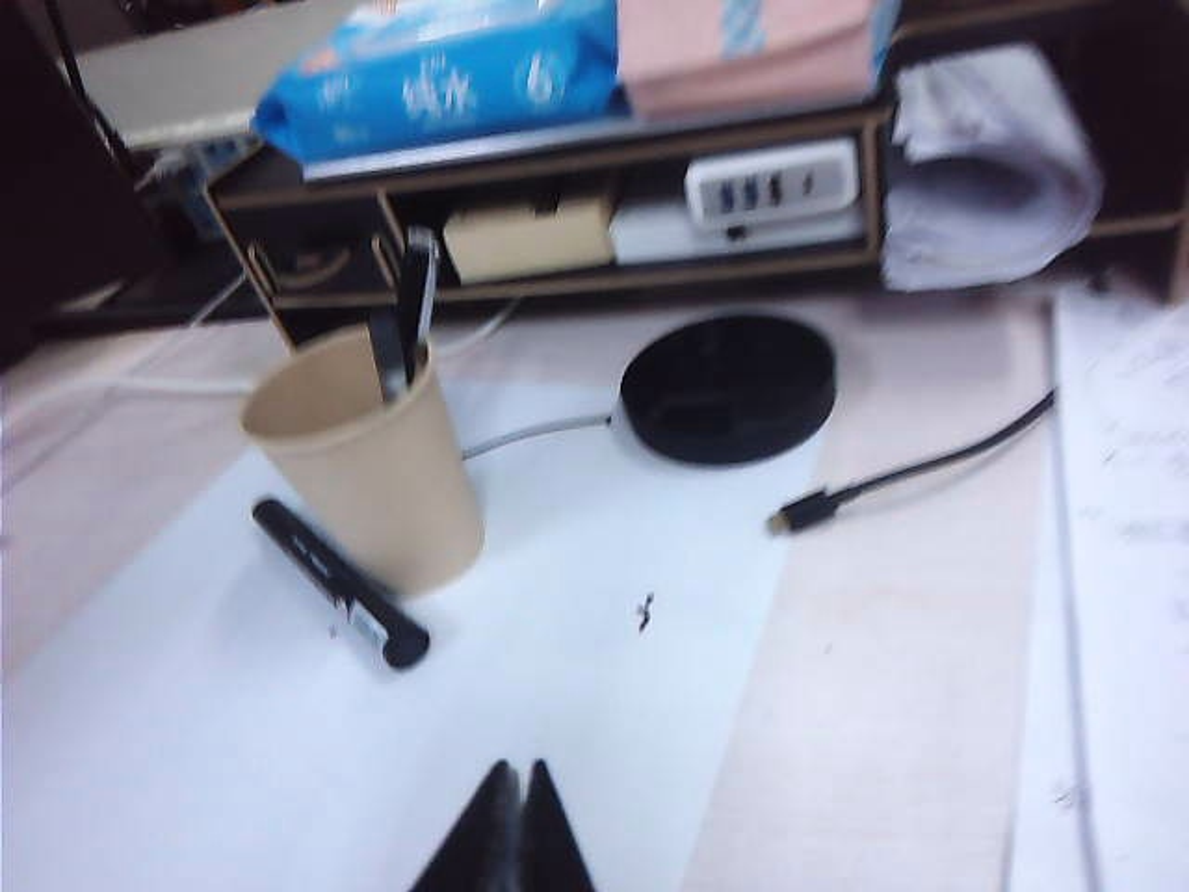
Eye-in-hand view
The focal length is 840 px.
[request] Laying a cloth over one half of the frame, right or left, which half leaves the tan paper cup uncovered?
[reply] right
[request] If you stood beside the camera facing the same way as the lens, which side is the tan paper cup on, left or right?
[reply] left
